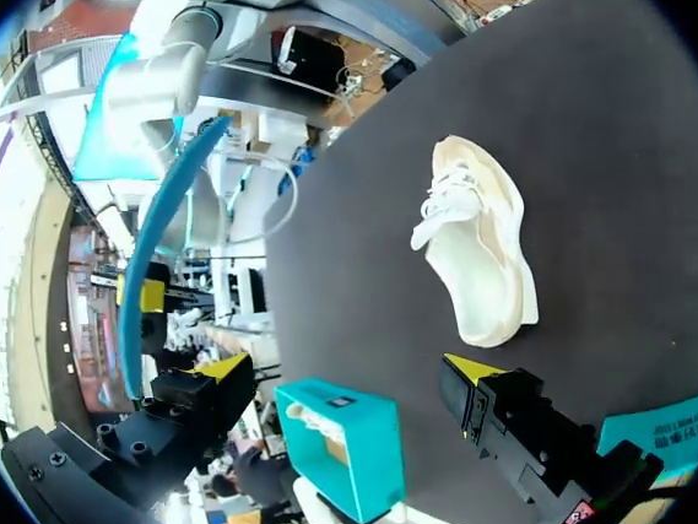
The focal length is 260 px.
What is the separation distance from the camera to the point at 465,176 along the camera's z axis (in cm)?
27.5

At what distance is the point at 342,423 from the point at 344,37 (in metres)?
2.838

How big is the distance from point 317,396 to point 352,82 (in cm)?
209.2

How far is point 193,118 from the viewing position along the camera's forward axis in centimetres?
257.8

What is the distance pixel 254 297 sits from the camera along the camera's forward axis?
3365mm

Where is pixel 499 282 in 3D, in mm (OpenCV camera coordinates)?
(163, 23, 247)

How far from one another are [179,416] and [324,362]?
696mm

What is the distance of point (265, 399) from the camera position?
247.7 centimetres

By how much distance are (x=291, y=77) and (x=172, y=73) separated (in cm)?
189.3

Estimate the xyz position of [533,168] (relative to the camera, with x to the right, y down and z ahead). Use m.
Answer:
(0.250, -0.126, 0.270)

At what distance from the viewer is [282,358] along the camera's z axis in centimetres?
96.4

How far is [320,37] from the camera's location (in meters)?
1.746

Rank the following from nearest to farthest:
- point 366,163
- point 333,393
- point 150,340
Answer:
point 150,340 < point 366,163 < point 333,393

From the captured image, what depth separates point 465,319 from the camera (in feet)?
0.893

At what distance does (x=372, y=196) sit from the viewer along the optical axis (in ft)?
1.747

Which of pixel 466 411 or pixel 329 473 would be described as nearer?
pixel 466 411

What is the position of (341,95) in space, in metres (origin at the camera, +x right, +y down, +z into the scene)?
(-0.060, -1.373, 1.821)

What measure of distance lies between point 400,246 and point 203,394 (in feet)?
1.445

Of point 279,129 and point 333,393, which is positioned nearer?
point 333,393

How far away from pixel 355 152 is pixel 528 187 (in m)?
0.404

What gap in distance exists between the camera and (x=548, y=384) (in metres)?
0.246

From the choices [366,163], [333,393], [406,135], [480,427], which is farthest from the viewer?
[333,393]

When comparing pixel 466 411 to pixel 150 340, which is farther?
pixel 150 340
